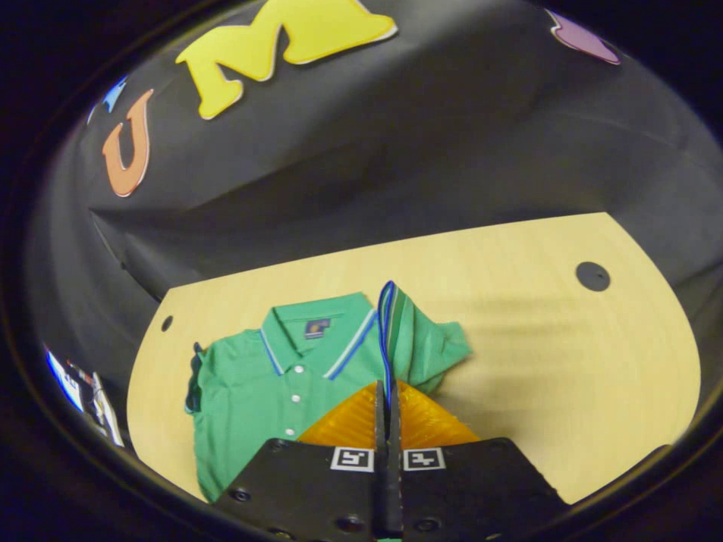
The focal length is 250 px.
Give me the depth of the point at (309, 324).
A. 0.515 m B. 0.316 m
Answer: B
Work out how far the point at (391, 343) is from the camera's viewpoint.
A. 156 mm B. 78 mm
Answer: A
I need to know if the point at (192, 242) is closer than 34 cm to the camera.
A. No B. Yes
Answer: A
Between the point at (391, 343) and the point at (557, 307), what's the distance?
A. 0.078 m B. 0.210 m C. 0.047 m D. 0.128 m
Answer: B
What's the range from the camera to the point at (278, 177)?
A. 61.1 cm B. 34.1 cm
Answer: B
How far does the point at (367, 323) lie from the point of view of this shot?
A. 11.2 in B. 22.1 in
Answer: A
